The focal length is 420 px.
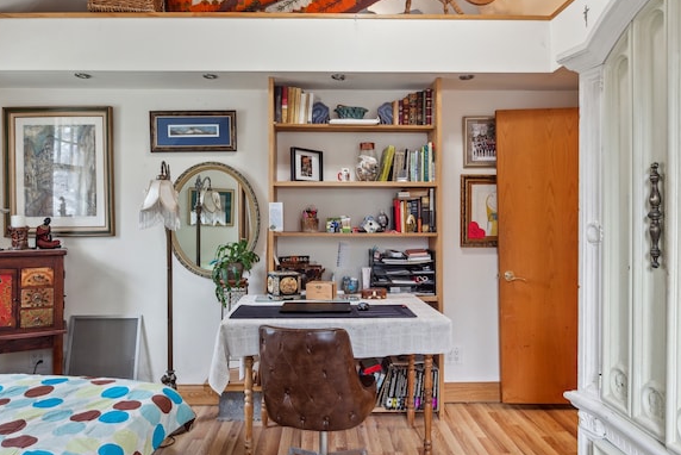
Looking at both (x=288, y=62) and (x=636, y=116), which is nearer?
(x=636, y=116)

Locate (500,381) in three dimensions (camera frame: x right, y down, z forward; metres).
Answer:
(1.18, 1.14, 3.11)

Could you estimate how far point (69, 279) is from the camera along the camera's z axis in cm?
309

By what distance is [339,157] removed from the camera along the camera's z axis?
3139 millimetres

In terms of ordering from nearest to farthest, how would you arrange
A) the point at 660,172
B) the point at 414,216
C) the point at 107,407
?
the point at 660,172
the point at 107,407
the point at 414,216

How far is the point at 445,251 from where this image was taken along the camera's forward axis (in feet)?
10.4

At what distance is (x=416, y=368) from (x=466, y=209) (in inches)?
47.6

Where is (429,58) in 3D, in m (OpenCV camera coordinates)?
(0.57, -1.07, 2.74)

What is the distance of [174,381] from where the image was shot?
277 cm

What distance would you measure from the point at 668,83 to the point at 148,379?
3.38 metres

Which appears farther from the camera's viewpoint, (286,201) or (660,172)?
(286,201)

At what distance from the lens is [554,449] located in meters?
2.46

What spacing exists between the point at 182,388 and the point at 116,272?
3.26 feet

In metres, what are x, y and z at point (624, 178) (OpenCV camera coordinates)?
(0.89, -0.15, 1.34)

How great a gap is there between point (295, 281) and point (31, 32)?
229 cm

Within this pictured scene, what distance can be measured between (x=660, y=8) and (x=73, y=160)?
338cm

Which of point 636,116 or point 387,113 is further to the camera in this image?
point 387,113

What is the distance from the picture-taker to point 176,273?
311cm

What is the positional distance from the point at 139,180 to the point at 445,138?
7.50 ft

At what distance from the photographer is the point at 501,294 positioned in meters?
3.07

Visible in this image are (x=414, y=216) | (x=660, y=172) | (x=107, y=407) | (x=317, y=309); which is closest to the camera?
(x=660, y=172)

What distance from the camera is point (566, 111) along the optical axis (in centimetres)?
300

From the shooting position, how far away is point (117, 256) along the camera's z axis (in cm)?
310
